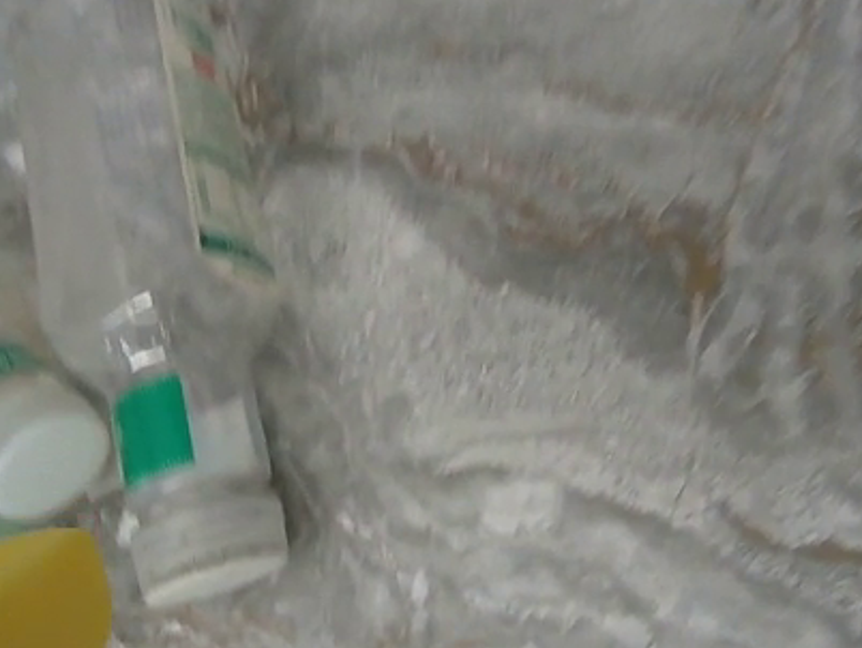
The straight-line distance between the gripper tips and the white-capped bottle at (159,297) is 177 millimeters.
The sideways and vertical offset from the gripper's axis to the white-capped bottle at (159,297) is 100 millimeters to the left and 43 millimeters down.
